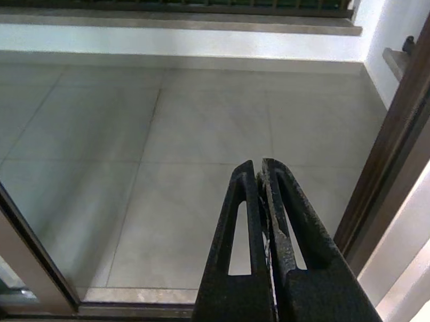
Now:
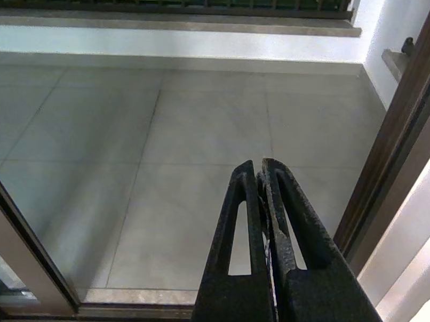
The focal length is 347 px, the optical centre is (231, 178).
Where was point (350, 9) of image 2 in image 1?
[350, 7]
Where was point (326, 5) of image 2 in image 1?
[327, 4]
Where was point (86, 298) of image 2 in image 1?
[86, 297]
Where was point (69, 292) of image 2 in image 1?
[69, 291]
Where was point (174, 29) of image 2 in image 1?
[174, 27]
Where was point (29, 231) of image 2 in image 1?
[29, 230]
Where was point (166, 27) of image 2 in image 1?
[166, 26]
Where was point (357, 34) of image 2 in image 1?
[358, 33]
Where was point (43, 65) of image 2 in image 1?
[43, 64]
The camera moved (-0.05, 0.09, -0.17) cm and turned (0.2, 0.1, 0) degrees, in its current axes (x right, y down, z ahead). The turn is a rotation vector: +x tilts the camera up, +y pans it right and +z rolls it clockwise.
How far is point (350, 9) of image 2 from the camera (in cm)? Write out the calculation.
Match in image 1: (350, 7)
Lens distortion: small
With the camera's turn undone = (350, 7) rotated by (-0.2, -0.1, 0) degrees = (349, 9)
Disparity in x = 349 - 350 = -1 px, too small to triangulate
Depth ≈ 181.8 cm
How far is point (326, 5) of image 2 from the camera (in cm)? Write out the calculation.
Match in image 1: (327, 4)
Lens distortion: small
With the camera's turn undone = (327, 4) rotated by (-0.2, -0.1, 0) degrees = (326, 6)
Disparity in y = 6 - 5 = 1 px, too small to triangulate
Depth ≈ 187.7 cm
